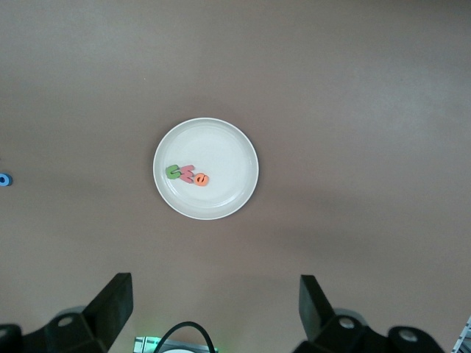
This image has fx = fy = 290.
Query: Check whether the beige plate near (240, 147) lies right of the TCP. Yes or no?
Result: Yes.
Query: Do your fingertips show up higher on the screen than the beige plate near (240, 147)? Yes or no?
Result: No.
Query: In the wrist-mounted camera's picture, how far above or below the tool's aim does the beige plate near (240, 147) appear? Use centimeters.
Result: Up 7.3cm.
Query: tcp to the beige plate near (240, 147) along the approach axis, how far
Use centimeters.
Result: 39.3cm.
